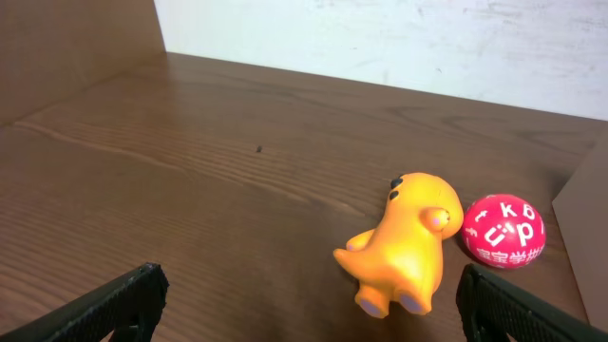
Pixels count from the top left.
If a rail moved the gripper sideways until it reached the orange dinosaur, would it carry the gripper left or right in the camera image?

Right.

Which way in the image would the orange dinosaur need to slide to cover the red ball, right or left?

Right.

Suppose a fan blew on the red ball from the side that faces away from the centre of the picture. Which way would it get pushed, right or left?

Left.

